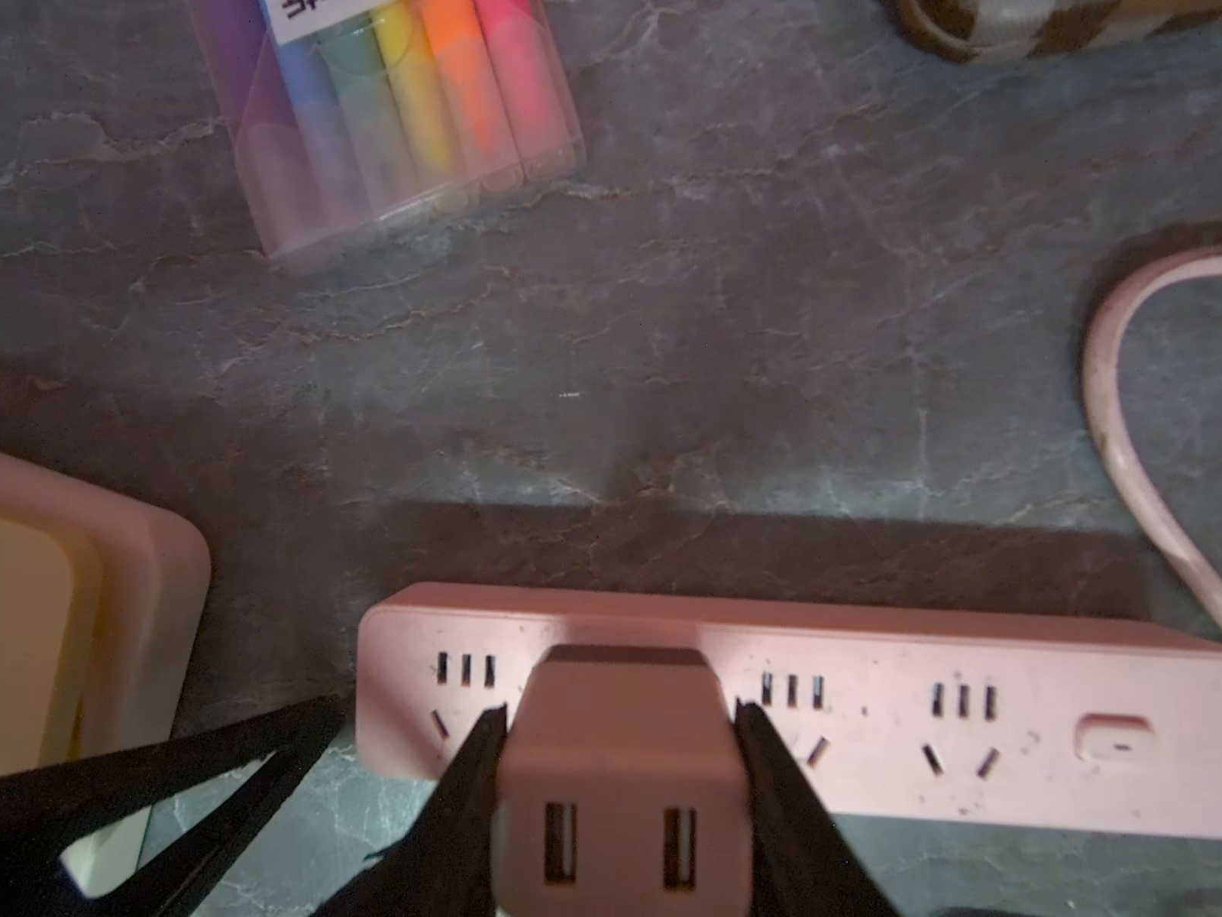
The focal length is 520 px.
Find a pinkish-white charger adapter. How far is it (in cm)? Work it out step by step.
Position in the image: (617, 761)
Opposite edges: (496, 782), (748, 782)
Size in the image = 748 − 496 = 252 px
True size ≈ 3.8 cm
Depth = focal length × true size / size in the image = 520 × 3.8 / 252 = 7.8 cm
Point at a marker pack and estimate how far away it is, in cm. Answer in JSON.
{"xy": [398, 102], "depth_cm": 14.7}
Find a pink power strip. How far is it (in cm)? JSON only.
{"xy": [994, 715], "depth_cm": 12.8}
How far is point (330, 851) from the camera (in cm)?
16.7
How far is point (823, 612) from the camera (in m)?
0.14
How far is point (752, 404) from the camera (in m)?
0.16
